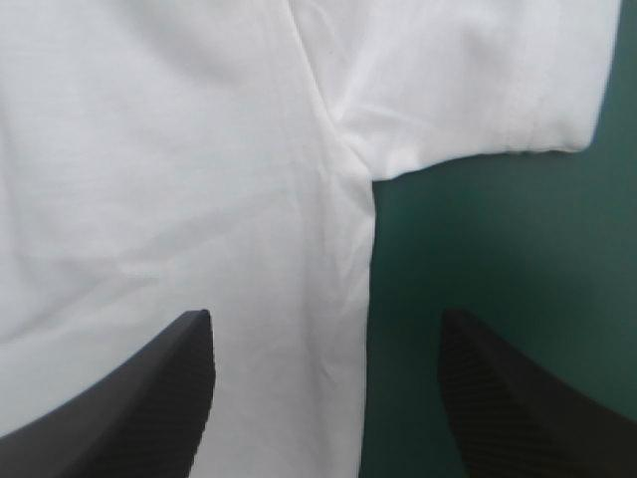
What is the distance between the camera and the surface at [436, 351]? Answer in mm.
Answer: 153
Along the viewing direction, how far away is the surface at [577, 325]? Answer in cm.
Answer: 14.2
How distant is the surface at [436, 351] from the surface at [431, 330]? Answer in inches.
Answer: 0.3
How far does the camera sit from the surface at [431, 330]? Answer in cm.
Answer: 15.3
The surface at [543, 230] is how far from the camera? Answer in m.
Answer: 0.142
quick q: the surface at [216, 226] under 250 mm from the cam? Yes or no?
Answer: Yes
